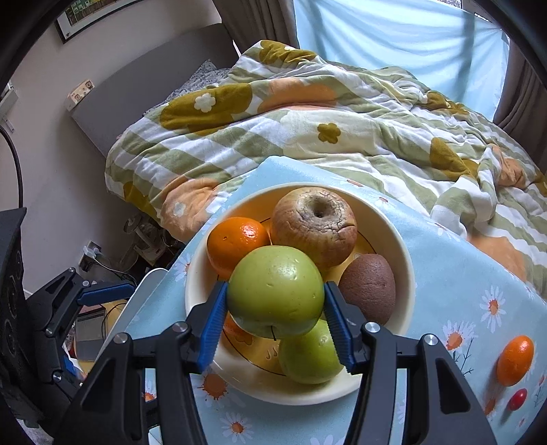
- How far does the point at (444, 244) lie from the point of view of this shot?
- Looking through the camera, the point at (444, 244) is about 177 mm away.
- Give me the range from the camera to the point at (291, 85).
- From the viewpoint of this photo, the point at (291, 85) is 557 mm away.
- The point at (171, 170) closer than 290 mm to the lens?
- no
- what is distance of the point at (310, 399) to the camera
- From where the picture was taken, the point at (310, 399) is about 115 mm away.
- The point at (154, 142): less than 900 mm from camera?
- yes
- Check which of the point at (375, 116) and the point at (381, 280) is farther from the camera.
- Comparing the point at (381, 280) and the point at (375, 116), the more distant object is the point at (375, 116).
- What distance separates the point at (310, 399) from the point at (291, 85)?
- The point at (310, 399) and the point at (291, 85) are 745 mm apart.
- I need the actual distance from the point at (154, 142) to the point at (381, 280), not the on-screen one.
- The distance from the point at (154, 142) to the point at (381, 280) is 764 mm.
